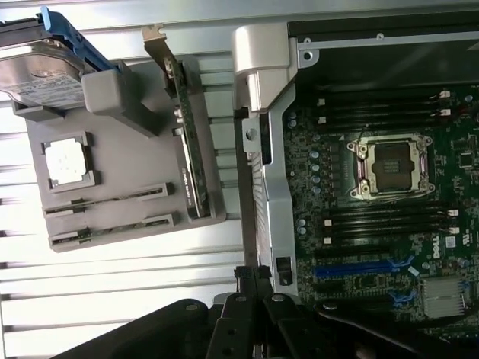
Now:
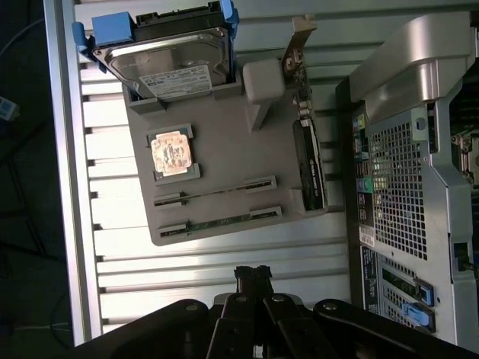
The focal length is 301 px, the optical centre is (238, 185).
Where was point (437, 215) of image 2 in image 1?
[266, 228]
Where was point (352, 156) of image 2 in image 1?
[247, 163]
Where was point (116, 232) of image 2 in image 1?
[20, 238]
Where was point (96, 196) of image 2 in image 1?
[0, 203]
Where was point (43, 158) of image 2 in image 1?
hidden
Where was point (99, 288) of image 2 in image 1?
[1, 295]
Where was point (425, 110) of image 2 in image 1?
[257, 120]
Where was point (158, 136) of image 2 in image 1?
[52, 143]
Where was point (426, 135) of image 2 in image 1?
[257, 146]
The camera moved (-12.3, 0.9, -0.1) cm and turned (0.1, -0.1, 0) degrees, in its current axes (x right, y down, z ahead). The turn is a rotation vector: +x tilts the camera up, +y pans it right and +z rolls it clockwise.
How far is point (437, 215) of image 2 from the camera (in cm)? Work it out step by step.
Match in image 1: (266, 228)
Lens distortion: small
Without the rotation = (266, 228) rotated by (-0.1, 0.1, 0) degrees = (267, 229)
Shift in x = 267 - 437 = -170 px
Pixels from centre = 267 - 238 = 29 px
Depth = (focal length · move right - pixels from centre · move ahead) / shift = (301 · (-12.3) - 29 · (-0.1)) / (-170) = (-3702.3 - (-2.9)) / (-170) = -3699.4 / (-170) = 21.8 cm
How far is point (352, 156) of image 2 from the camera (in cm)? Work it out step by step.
Match in image 1: (247, 163)
Lens distortion: small
Without the rotation = (247, 163) rotated by (-0.1, 0.1, 0) degrees = (248, 164)
Shift in x = 248 - 352 = -104 px
Pixels from centre = 248 - 238 = 10 px
Depth = (focal length · move right - pixels from centre · move ahead) / shift = (301 · (-12.3) - 10 · (-0.1)) / (-104) = (-3702.3 - (-1)) / (-104) = -3701.3 / (-104) = 35.6 cm
